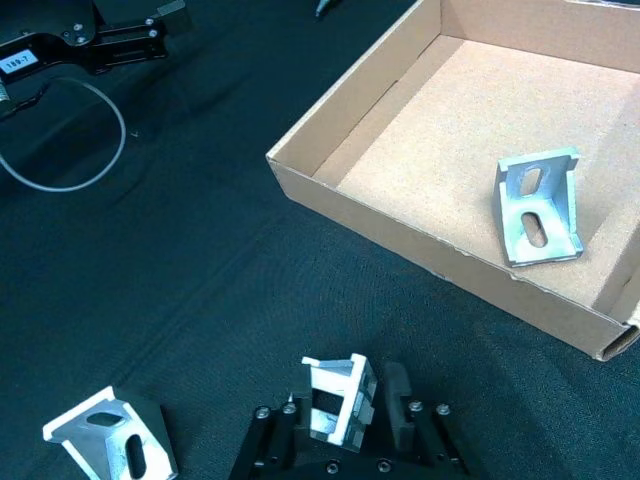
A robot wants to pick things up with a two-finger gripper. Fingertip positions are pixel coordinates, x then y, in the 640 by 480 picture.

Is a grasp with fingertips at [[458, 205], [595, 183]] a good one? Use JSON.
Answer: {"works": true}

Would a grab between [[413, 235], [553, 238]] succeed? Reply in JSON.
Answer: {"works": false, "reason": "misses"}

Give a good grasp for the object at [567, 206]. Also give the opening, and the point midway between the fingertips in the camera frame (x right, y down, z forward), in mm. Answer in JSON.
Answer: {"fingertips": [[479, 228], [595, 213]], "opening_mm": 57, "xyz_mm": [113, -10, 205]}

